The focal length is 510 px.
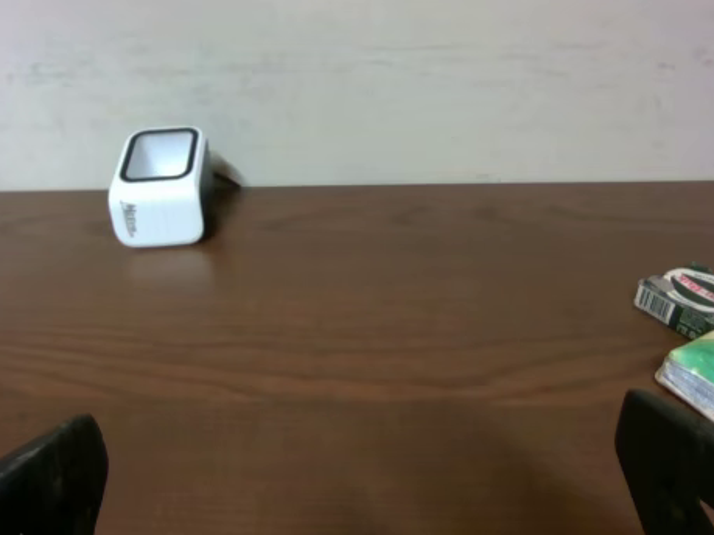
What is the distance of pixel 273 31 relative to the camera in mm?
528

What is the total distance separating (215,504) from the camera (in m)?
0.265

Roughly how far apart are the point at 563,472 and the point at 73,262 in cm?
45.7

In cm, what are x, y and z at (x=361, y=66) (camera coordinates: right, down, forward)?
(0.5, -21.7, 54.1)

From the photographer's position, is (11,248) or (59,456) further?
(11,248)

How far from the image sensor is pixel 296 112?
572 mm

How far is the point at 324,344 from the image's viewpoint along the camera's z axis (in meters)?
0.372

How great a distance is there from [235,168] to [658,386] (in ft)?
1.600

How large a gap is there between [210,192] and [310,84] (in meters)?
0.165

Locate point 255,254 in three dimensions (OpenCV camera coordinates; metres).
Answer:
(-0.098, -0.013, 0.488)

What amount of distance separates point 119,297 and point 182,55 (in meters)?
0.283

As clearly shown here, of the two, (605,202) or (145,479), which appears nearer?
(145,479)

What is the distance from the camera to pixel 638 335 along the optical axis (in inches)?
14.42

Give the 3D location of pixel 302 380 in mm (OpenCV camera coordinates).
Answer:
(-37, 76, 341)

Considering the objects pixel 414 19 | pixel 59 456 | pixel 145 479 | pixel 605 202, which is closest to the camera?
pixel 59 456

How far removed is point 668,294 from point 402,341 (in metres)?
0.197

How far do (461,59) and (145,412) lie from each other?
0.450 meters

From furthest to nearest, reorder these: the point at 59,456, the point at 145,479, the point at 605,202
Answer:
the point at 605,202 > the point at 145,479 > the point at 59,456

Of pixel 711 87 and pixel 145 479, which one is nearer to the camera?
pixel 145 479

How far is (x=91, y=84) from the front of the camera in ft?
1.859

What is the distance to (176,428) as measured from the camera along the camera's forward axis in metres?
0.309

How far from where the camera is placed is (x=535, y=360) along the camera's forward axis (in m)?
0.350

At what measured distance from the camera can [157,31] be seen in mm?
533
